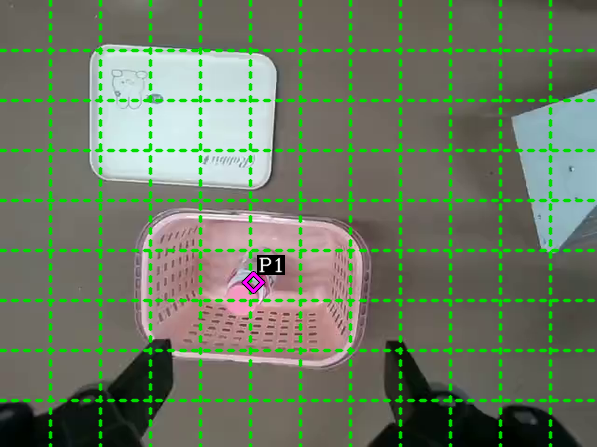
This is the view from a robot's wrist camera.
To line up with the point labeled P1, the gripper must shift left.
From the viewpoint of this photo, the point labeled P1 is 44.9 centimeters away.
